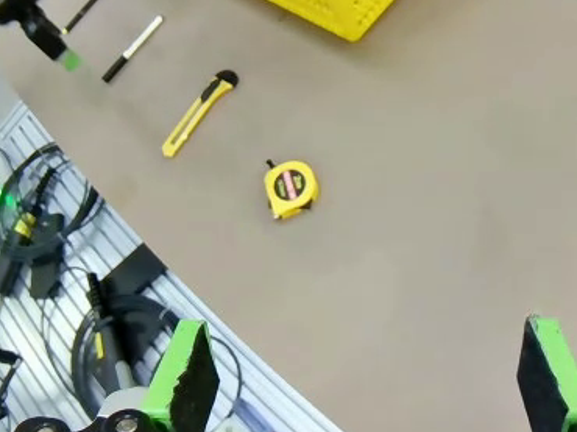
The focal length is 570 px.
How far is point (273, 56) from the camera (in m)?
0.760
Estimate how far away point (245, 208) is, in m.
0.670
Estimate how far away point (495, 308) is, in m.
0.560
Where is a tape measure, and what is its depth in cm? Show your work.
Pixel: (290, 181)
Opposite edges: (292, 161), (292, 216)
Span in pixels = 216 - 161 = 55 px
Real span: about 6.4 cm
Distance = focal length * real span / span in pixels = 570 * 6.4 / 55 = 66.3 cm
